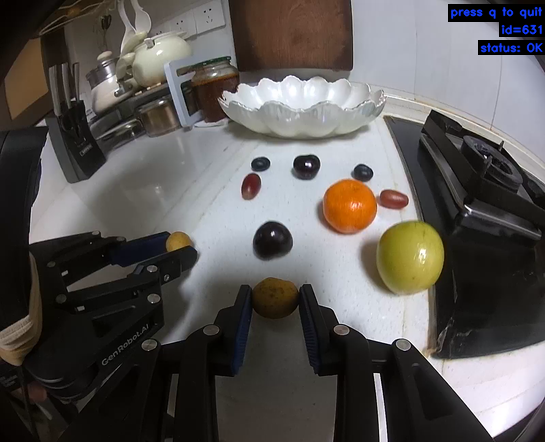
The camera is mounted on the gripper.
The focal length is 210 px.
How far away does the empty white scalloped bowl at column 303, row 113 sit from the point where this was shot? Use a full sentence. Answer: Along the camera's viewing axis, the empty white scalloped bowl at column 303, row 113 is 21.7 cm out.
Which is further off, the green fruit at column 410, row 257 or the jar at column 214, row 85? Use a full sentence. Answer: Seen from the camera, of the green fruit at column 410, row 257 and the jar at column 214, row 85 the further one is the jar.
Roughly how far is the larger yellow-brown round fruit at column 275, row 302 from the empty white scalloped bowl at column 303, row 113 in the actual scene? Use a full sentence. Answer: A string stretched from the larger yellow-brown round fruit at column 275, row 302 to the empty white scalloped bowl at column 303, row 113 would measure 21.2 cm.
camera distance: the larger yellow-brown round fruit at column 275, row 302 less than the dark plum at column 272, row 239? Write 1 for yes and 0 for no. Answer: 1
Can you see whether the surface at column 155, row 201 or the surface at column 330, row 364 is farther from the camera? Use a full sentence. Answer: Of the surface at column 155, row 201 and the surface at column 330, row 364, the camera is farther from the surface at column 155, row 201.
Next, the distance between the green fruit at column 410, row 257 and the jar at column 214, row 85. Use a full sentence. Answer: The straight-line distance between the green fruit at column 410, row 257 and the jar at column 214, row 85 is 42.2 cm.
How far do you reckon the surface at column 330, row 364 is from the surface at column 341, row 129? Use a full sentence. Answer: The segment joining the surface at column 330, row 364 and the surface at column 341, row 129 has a length of 27.6 cm.
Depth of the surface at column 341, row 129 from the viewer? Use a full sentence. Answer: The estimated depth of the surface at column 341, row 129 from the camera is 25.0 cm.
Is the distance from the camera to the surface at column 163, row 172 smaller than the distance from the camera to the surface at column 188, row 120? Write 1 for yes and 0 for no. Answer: 1
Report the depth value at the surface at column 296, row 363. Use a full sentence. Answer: Along the camera's viewing axis, the surface at column 296, row 363 is 10.7 cm out.
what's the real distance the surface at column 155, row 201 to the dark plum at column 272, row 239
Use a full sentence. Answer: In the real scene, the surface at column 155, row 201 and the dark plum at column 272, row 239 are separated by 17.5 cm, point to point.
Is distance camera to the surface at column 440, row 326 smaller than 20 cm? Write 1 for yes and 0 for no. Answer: 1
